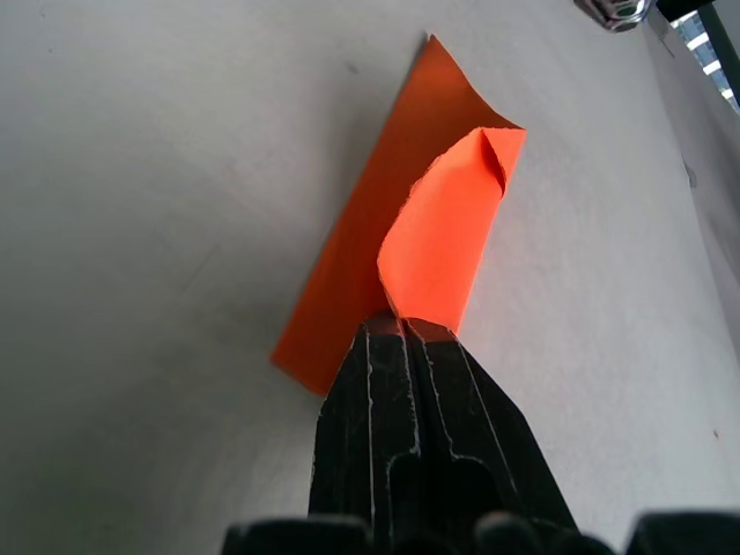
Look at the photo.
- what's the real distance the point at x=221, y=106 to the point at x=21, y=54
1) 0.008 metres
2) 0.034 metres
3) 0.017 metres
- 2
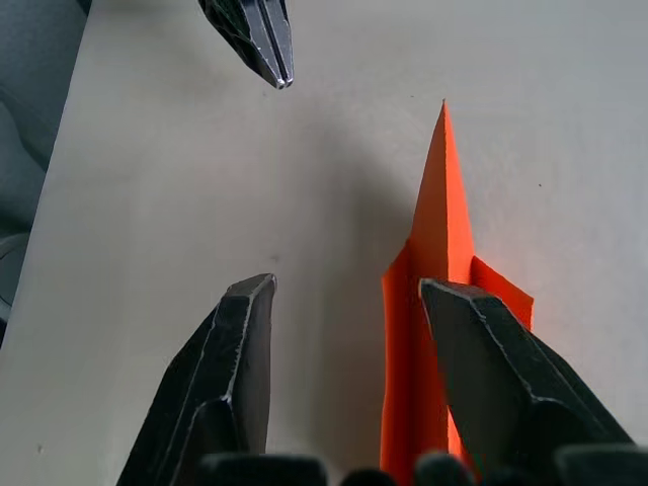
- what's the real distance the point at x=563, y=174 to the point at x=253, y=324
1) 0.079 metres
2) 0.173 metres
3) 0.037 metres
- 2
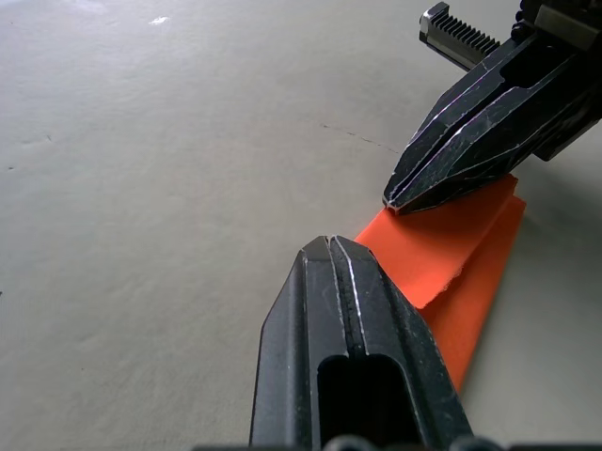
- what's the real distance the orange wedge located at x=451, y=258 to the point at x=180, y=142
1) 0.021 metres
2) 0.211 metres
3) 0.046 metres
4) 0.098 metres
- 4
